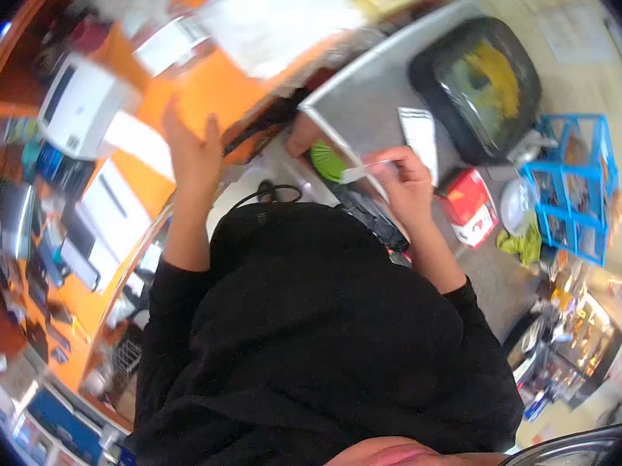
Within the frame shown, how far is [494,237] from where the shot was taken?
56.6cm

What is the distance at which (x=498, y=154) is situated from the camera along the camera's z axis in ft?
1.585

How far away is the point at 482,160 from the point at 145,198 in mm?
808

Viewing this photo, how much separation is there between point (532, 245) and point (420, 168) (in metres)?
0.743

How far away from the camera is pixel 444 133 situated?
0.463 meters

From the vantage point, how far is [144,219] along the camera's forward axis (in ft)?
1.403

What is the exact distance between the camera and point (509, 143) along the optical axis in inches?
18.00

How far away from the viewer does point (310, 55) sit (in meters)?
0.397

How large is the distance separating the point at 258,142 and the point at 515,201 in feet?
3.470

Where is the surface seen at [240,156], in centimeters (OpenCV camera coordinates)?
(-31.5, -33.8, 99.9)

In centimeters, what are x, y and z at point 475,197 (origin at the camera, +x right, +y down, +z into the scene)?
(37.9, -8.2, 45.5)

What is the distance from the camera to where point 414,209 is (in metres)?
0.278

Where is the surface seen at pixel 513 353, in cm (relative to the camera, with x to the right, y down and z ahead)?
(90.8, 54.4, 68.0)

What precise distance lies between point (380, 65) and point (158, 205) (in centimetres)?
55.7

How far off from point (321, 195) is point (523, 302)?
111.8 cm

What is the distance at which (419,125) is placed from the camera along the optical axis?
0.614 m

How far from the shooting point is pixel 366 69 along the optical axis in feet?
1.364
